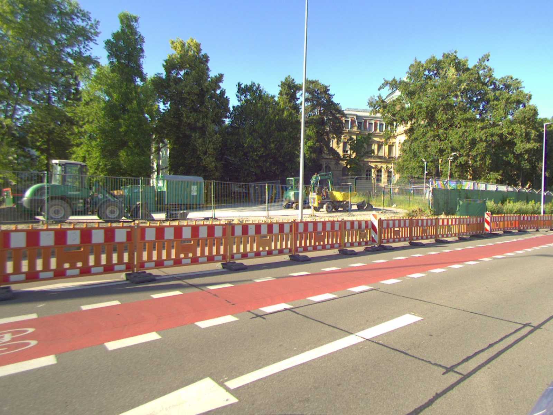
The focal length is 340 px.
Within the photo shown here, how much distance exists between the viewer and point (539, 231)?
19.8m

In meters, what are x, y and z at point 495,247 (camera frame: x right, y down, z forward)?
(8.65, 1.43, 12.00)

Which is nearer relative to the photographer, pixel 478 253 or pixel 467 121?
pixel 478 253

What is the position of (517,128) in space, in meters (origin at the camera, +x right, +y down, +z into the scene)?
(32.91, -9.80, 41.40)

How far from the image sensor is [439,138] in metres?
43.6

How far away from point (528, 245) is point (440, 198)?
1300cm

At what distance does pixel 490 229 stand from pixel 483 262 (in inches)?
440

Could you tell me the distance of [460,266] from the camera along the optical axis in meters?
8.27

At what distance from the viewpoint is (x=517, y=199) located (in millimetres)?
31731

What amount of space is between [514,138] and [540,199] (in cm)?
1044

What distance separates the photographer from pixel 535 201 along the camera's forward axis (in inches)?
1135

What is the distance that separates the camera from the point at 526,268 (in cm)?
795

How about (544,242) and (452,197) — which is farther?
(452,197)

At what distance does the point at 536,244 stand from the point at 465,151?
1276 inches

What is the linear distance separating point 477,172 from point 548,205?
1397 centimetres

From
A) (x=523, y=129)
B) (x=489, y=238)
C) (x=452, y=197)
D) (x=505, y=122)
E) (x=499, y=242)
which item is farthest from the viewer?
(x=505, y=122)

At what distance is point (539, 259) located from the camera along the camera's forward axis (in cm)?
908

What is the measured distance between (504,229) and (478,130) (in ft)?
93.6

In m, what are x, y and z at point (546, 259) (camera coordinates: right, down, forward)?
(8.26, 1.45, 9.27)

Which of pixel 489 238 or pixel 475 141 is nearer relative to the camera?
pixel 489 238

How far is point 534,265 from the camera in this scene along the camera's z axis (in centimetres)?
821

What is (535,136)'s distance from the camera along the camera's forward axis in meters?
39.9

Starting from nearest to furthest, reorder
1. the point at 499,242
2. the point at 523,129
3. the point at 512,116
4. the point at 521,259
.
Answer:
the point at 521,259
the point at 499,242
the point at 523,129
the point at 512,116
